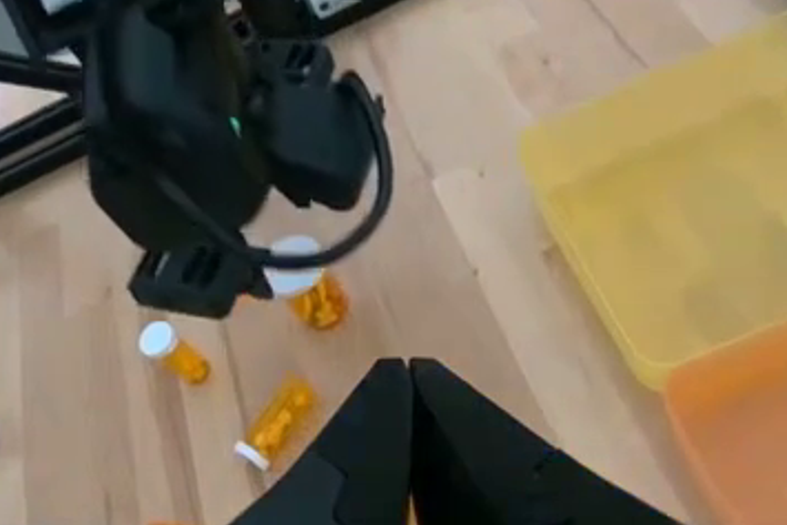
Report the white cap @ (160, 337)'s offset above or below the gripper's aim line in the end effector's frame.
down by 16.6 centimetres
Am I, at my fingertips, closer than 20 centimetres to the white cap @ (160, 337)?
nope
